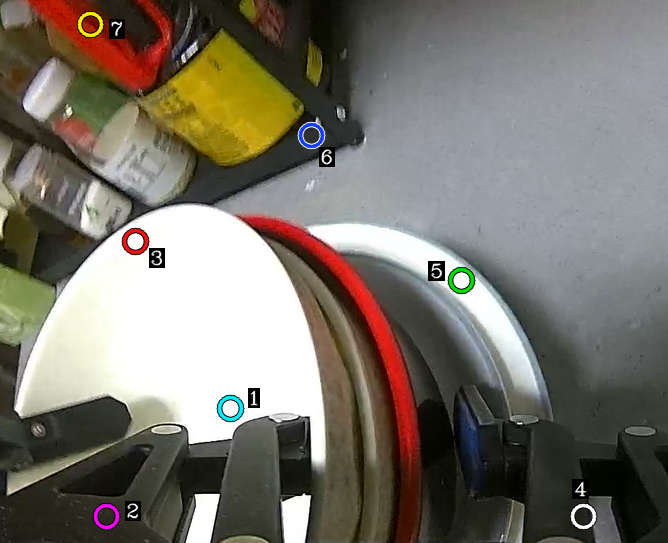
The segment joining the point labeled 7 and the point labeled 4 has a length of twenty-seven centimetres.
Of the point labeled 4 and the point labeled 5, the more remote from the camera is the point labeled 5.
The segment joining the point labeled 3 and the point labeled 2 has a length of ten centimetres.
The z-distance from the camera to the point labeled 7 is twenty-two centimetres.
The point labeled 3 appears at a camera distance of fifteen centimetres.
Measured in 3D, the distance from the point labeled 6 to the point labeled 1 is seventeen centimetres.
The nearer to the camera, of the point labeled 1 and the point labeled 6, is the point labeled 1.
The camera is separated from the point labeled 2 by six centimetres.
